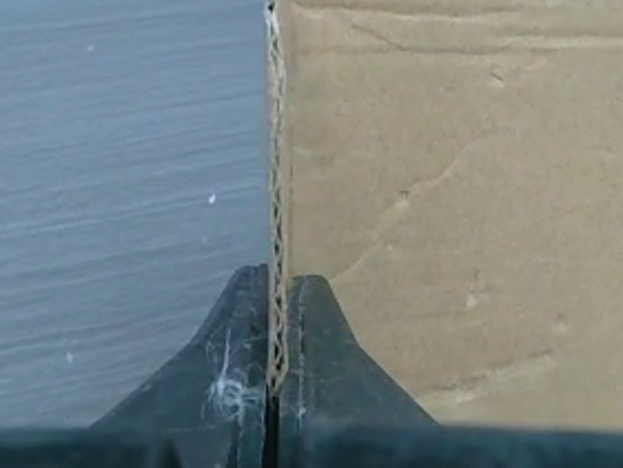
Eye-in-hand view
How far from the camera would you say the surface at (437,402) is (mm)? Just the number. 175
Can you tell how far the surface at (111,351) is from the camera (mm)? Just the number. 374
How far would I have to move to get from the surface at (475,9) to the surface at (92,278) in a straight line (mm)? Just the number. 284
